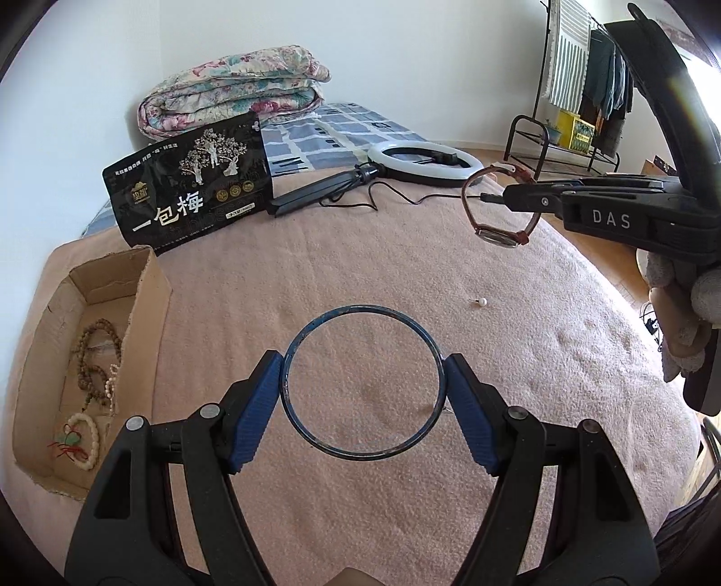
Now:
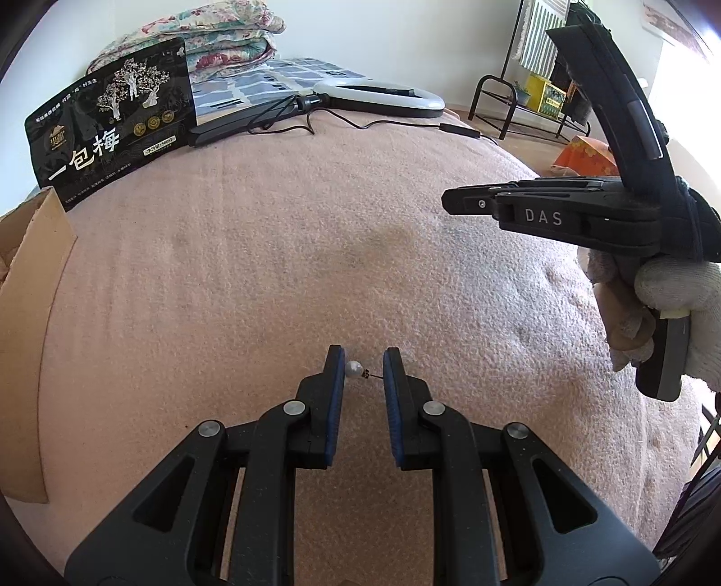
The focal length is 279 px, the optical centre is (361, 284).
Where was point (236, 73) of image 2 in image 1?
[287, 121]
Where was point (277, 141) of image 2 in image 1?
[348, 218]
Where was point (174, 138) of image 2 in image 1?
[253, 205]
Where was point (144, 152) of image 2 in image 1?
[227, 216]
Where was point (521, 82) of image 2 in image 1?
[551, 120]
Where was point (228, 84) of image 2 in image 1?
[281, 134]
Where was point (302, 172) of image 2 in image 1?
[375, 254]
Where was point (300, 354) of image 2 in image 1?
[389, 399]
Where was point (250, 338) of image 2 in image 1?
[355, 389]
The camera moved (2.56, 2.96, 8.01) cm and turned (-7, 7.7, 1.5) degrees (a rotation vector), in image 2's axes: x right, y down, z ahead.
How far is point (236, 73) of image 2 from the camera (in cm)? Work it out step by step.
Same point in image 1: (287, 121)
Lens distortion: too large to triangulate
Depth ~ 69.9 cm
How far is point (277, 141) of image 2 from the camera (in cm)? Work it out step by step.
Same point in image 1: (348, 218)
Lens distortion: too large to triangulate
Depth ~ 28.3 cm
